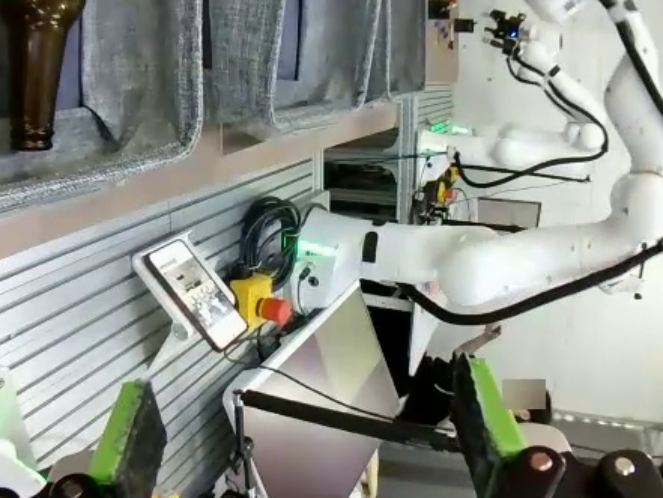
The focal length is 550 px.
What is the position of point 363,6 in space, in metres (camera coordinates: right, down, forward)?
(0.044, -0.300, 0.633)

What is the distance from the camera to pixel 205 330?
2.070 feet

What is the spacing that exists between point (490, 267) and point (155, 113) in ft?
2.212

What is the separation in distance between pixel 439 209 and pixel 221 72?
84.52 inches

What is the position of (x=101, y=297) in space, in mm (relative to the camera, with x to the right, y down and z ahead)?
(-259, 55, 578)

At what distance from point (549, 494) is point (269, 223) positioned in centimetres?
83.1

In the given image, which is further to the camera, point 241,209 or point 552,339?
point 552,339

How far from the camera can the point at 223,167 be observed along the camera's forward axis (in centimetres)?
53.9

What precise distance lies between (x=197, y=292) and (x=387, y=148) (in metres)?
1.588

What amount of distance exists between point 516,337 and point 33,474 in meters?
4.021

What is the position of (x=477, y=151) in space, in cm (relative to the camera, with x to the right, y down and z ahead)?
(59.7, -39.3, 214.4)

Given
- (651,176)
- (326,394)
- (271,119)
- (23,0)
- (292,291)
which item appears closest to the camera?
(23,0)

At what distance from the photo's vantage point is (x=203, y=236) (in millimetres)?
767

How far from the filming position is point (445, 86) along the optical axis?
2.583 metres

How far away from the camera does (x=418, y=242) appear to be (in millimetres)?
986

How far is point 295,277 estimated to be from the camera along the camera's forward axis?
1.004 metres

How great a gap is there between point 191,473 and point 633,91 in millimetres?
954

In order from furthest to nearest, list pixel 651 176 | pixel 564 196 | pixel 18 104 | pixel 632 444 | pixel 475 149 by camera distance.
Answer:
pixel 632 444 > pixel 564 196 > pixel 475 149 > pixel 651 176 > pixel 18 104

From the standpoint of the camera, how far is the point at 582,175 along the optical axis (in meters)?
3.273

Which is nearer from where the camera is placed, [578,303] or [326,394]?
[326,394]

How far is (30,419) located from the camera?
485 mm

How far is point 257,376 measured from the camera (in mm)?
886

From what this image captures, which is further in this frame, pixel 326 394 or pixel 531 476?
pixel 326 394
